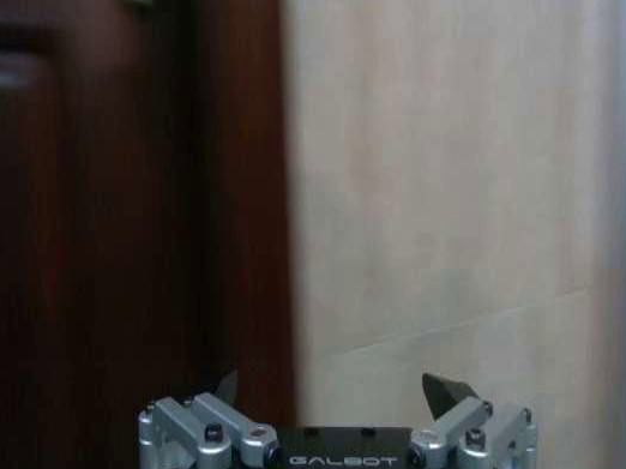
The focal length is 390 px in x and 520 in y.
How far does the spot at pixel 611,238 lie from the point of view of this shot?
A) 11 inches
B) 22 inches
B)
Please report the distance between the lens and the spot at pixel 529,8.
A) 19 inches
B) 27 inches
A)
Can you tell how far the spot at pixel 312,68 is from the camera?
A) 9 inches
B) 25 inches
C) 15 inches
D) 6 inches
C)
